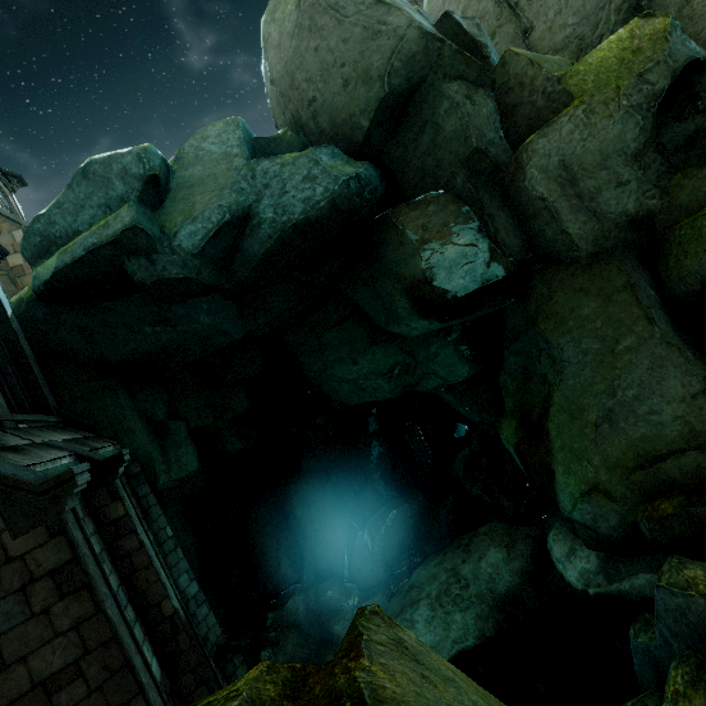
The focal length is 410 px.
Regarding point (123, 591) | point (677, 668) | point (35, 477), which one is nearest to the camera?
point (35, 477)

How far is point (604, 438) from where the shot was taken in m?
8.49

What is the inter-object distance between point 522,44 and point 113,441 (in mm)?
16560

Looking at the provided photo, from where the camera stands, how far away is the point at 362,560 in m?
22.2

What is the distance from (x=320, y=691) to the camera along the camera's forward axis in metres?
2.42

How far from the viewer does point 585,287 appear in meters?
8.68

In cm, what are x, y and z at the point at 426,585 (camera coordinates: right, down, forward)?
(239, 757, 1390)

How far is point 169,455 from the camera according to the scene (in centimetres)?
1232

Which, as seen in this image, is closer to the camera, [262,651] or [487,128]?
[487,128]

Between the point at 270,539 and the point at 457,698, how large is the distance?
1925 centimetres

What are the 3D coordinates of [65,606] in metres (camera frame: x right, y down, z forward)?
(-3.21, 2.82, 4.65)

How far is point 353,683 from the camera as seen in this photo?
2.32 metres

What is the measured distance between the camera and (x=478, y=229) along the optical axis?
9.34m

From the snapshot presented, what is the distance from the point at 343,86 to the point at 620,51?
5761 mm

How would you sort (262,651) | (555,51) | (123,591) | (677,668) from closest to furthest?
(677,668)
(123,591)
(555,51)
(262,651)

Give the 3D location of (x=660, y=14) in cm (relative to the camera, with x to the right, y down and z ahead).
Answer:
(615, -679, 799)

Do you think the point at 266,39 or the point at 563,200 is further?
the point at 266,39

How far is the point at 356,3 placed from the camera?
8.45 m

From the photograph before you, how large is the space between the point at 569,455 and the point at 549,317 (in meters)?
2.99

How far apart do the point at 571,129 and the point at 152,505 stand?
1378 centimetres

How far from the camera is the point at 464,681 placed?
3.43m

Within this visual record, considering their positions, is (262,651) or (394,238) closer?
(394,238)

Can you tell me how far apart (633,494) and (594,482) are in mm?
657
